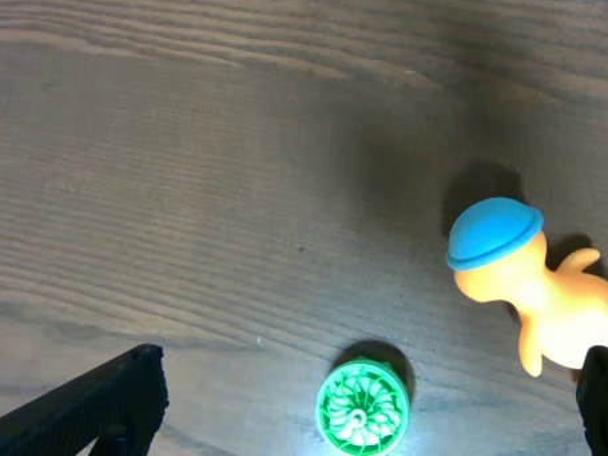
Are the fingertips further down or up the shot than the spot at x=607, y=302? down
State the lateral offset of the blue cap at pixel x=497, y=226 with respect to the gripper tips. 0.065 metres to the right
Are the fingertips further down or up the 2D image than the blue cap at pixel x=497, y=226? down
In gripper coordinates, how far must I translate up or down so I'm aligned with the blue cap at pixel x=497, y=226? 0.026 metres down
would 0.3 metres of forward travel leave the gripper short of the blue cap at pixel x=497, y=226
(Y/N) N
